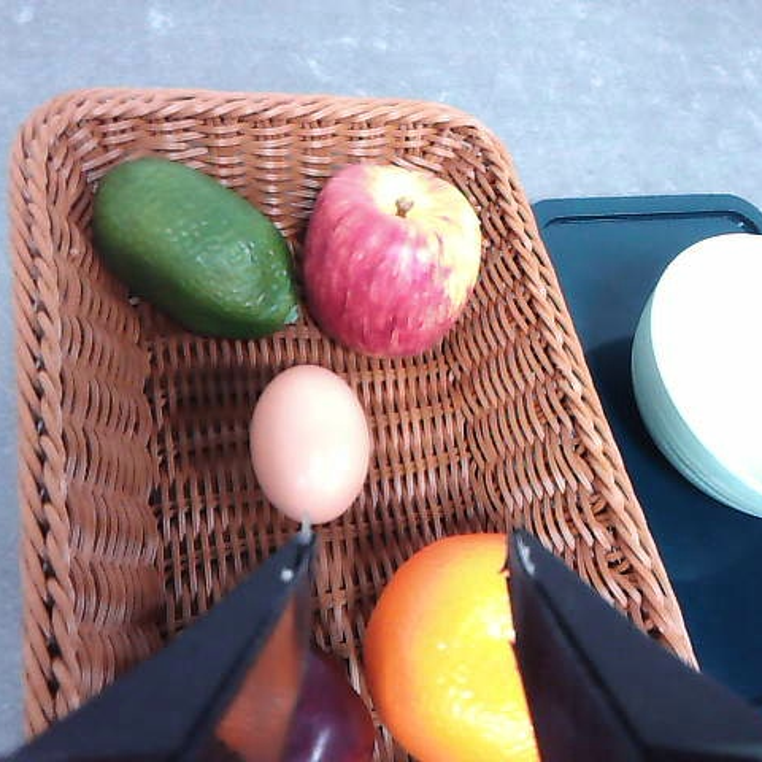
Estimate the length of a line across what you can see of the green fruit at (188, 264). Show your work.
True size ≈ 5.2 cm
Endpoints: (160, 308), (235, 194)
Apparent size = √((235 − 160)² + (308 − 194)²) = 136 px
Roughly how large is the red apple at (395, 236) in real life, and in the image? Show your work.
True size ≈ 7.5 cm
Endpoints: (372, 354), (409, 171)
Apparent size = √((409 − 372)² + (354 − 171)²) = 187 px
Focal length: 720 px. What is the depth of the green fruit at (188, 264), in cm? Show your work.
Depth = focal length × true size ÷ apparent size = 720 × 5.2 ÷ 136 = 27.5 cm
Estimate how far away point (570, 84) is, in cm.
46.0
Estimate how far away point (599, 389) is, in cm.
35.8
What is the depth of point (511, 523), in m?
0.292
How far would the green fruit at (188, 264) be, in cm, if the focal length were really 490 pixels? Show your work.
Depth = focal length × true size ÷ apparent size = 490 × 5.2 ÷ 136 = 18.7 cm
